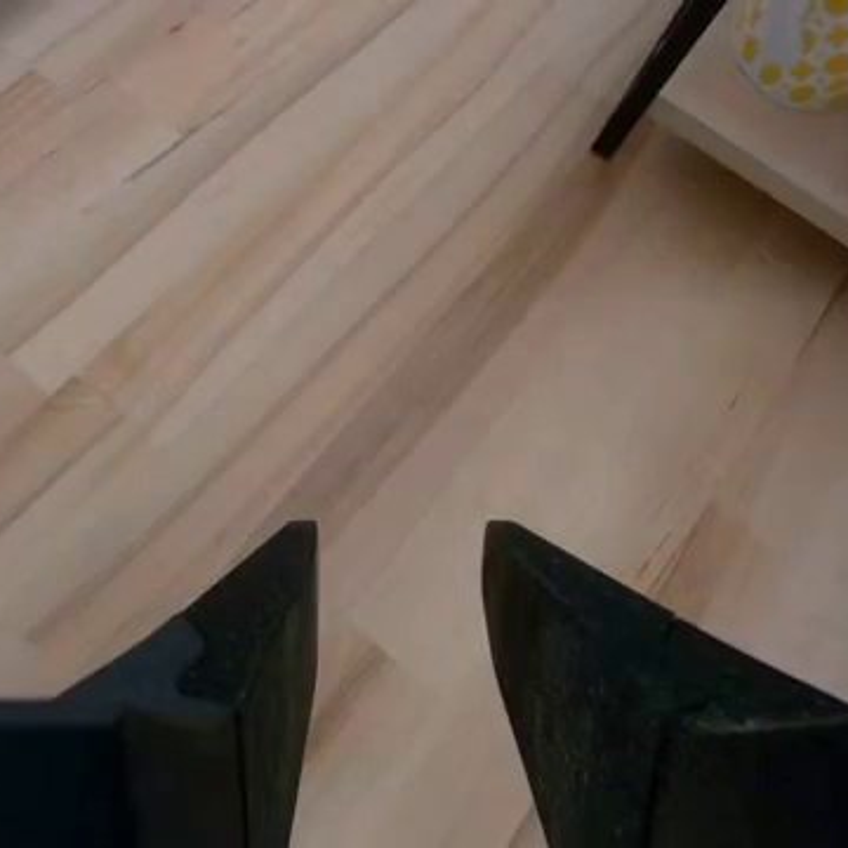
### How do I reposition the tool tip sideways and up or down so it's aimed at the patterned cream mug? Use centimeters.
Right: 18.7 centimeters / up: 9.8 centimeters.

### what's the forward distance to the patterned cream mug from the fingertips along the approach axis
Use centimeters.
25.3 centimeters.

